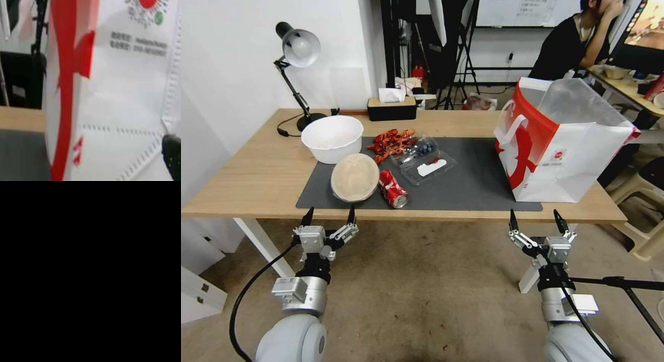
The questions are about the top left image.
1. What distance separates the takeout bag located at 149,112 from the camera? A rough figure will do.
247 mm
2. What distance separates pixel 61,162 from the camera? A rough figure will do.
267 mm
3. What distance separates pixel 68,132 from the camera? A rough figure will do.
254 mm
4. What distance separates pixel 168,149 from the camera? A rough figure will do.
128 mm
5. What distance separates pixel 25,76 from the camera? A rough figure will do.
2666 mm
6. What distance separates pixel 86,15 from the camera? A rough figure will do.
233 mm
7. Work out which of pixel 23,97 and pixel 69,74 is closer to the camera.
pixel 69,74
